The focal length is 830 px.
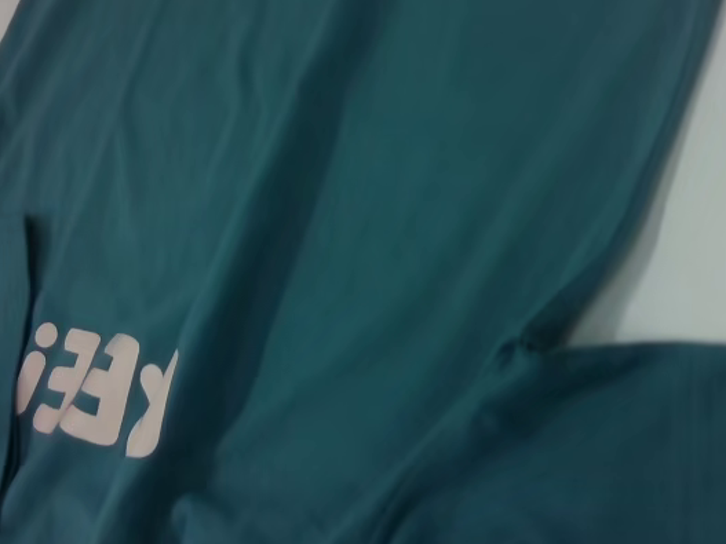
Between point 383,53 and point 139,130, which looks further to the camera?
point 139,130

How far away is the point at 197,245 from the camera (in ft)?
1.311

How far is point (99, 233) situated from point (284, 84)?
133 millimetres

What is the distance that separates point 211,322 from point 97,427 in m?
0.096

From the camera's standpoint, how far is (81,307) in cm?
43.8

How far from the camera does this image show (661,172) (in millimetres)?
270

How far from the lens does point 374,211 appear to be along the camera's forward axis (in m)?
0.336

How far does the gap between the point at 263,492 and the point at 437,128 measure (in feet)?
0.511

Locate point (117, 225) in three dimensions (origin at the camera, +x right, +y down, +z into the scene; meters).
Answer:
(-0.128, -0.025, 0.443)

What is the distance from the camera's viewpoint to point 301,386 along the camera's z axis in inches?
12.97

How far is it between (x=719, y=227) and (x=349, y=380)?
14.2 cm

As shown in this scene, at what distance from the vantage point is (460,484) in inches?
10.88

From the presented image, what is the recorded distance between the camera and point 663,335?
9.98 inches

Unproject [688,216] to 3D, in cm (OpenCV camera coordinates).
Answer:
(10.2, -1.7, 26.1)

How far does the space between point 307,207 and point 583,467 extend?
0.163 meters

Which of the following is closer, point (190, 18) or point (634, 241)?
point (634, 241)

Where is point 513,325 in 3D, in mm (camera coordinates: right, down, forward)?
(51, 18, 281)

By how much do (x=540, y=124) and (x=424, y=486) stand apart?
0.134 metres

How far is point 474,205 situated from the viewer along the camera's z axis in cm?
30.7

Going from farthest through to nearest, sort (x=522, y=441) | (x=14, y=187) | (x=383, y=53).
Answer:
1. (x=14, y=187)
2. (x=383, y=53)
3. (x=522, y=441)

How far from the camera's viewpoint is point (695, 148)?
266 mm

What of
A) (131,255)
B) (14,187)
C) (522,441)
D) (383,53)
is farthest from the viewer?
(14,187)

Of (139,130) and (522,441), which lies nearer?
(522,441)
